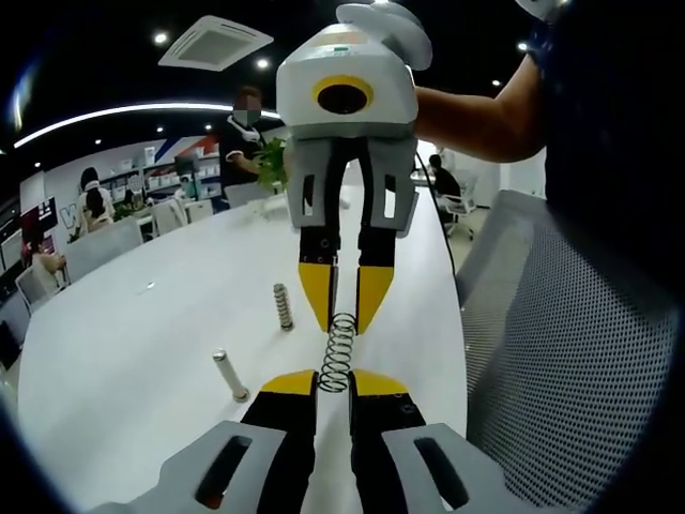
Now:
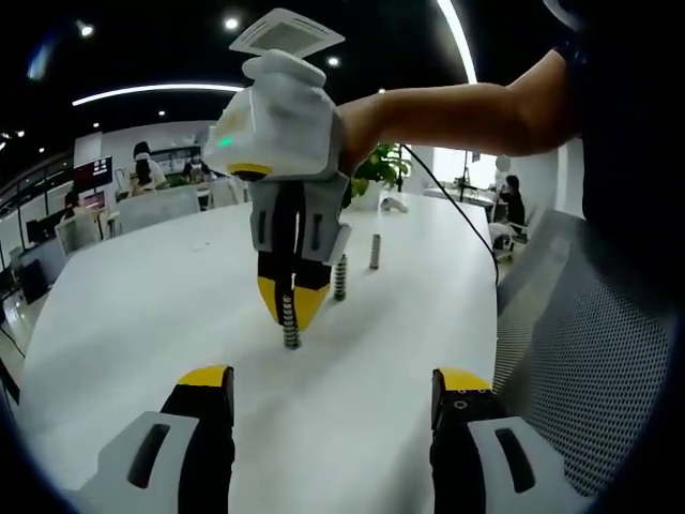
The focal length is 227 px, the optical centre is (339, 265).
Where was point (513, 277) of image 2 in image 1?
[472, 265]
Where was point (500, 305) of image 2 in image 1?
[461, 298]
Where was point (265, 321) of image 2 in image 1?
[216, 372]
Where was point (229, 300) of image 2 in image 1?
[178, 351]
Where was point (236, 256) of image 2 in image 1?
[178, 294]
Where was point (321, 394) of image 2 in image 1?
hidden
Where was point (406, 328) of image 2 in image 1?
[362, 351]
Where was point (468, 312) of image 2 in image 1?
[428, 316]
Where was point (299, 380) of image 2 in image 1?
hidden
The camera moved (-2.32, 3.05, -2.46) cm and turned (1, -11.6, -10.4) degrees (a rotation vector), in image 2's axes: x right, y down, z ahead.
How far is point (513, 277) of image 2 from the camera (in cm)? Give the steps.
Match in image 1: (472, 265)
Lens distortion: too large to triangulate
Depth ≈ 29.5 cm
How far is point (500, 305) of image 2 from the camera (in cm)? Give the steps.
Match in image 1: (461, 298)
Lens distortion: too large to triangulate
Depth ≈ 30.7 cm
